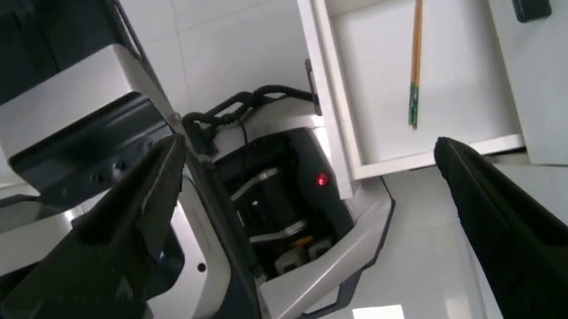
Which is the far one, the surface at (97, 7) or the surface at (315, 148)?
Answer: The surface at (315, 148)
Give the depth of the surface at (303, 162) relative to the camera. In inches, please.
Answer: 32.4 in
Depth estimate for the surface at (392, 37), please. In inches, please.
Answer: 22.9 in
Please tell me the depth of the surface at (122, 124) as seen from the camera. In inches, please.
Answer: 11.4 in
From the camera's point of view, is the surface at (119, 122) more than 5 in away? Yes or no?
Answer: Yes
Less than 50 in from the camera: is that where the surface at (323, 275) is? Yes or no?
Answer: Yes
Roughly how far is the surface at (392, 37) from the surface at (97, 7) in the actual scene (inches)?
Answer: 18.5 in
